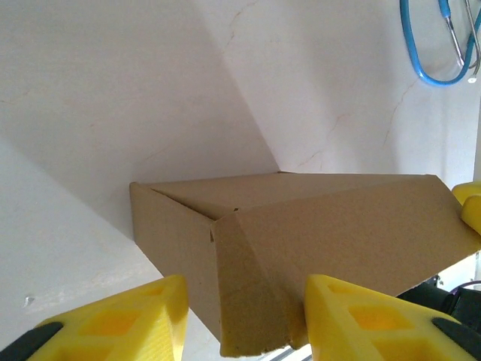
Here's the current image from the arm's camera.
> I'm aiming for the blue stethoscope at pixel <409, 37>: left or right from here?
Right.
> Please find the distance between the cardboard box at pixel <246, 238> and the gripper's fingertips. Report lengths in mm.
18 mm.
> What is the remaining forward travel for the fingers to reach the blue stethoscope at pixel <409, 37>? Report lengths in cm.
37.6 cm.
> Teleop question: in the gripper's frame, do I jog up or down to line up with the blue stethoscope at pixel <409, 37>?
Up.
